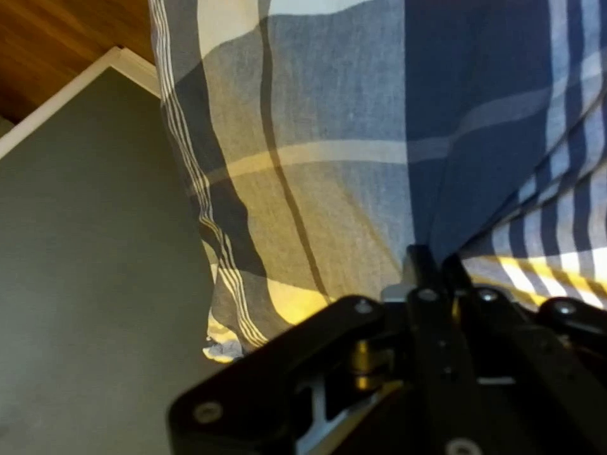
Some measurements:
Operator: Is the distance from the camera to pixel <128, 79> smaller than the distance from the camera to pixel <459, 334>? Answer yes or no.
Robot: no
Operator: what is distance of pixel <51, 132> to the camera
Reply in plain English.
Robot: It's roughly 1.67 m from the lens.
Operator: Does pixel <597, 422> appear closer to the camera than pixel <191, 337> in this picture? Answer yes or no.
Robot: yes
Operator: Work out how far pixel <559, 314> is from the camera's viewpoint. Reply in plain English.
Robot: Somewhere near 0.11 m.
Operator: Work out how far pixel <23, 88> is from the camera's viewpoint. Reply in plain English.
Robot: Close to 2.41 m.
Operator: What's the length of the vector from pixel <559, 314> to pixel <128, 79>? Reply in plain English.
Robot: Around 1.95 m, point to point.
